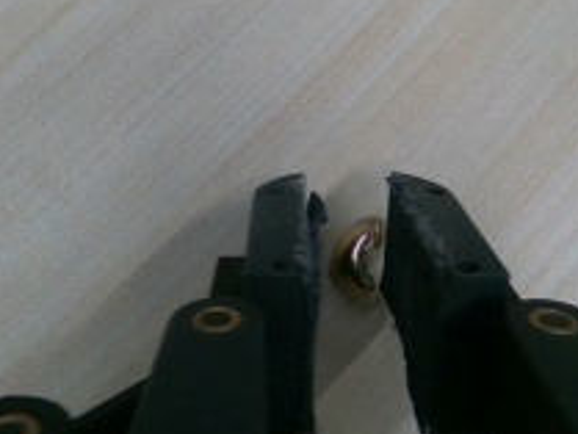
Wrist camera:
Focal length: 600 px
Q1. Along the viewing direction, how far away is the point at (217, 183)?
A1. 116 mm

Q2. How much farther into the scene does the wooden table near (53, 34) lie than the point at (164, 360)?
A2. 55 mm

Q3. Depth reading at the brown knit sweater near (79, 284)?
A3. The camera can't see the brown knit sweater from here.

